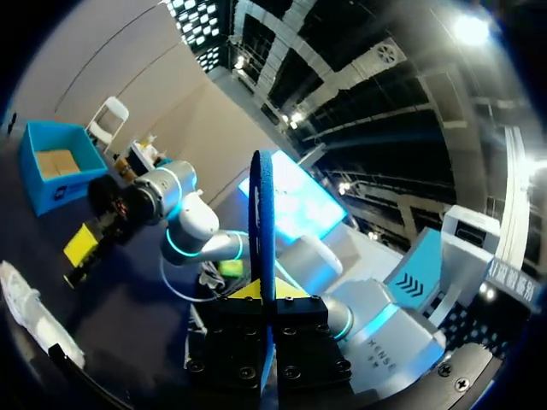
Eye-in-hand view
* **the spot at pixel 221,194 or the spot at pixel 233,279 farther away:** the spot at pixel 221,194
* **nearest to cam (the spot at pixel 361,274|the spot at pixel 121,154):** the spot at pixel 121,154
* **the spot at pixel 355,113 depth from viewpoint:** 4.1 m
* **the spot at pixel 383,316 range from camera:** 0.3 m
